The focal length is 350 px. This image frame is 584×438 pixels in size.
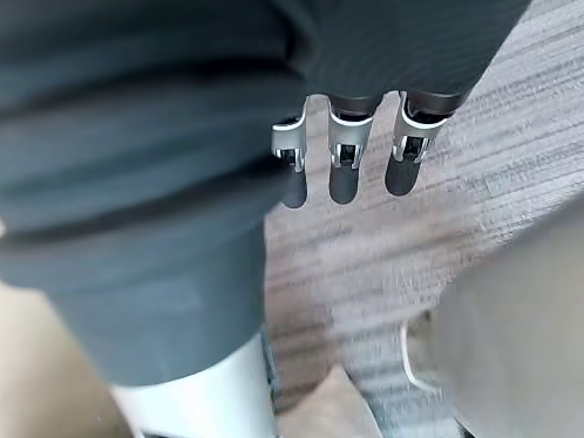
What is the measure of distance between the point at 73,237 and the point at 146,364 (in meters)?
0.027

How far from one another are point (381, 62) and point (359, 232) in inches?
17.33

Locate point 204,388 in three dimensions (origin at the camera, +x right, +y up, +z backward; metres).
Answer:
(-0.016, -0.032, -0.068)

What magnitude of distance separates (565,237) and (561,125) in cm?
43.3

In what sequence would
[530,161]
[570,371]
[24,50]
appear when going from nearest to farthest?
[24,50] → [570,371] → [530,161]

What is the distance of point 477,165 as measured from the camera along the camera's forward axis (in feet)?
1.479

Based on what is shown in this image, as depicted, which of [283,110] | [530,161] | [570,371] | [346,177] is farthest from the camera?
[530,161]

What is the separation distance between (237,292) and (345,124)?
3.95 inches

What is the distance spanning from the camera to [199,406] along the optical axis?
0.068 metres

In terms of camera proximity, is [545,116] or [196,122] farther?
[545,116]

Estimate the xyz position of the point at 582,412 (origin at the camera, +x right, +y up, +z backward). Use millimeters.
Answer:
(78, -52, -89)

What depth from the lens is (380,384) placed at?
441mm

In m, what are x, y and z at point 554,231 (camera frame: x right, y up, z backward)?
(0.075, -0.004, -0.096)

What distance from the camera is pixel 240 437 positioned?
0.247ft

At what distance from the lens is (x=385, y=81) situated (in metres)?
0.083

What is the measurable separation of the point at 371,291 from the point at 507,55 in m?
0.372

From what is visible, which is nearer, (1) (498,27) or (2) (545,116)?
(1) (498,27)

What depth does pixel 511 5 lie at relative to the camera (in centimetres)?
6.6

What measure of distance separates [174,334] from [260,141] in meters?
0.037

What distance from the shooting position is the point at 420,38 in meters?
0.070

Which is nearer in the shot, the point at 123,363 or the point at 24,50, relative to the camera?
the point at 24,50

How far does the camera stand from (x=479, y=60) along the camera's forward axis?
0.082m

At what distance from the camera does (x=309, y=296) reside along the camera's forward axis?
520 millimetres
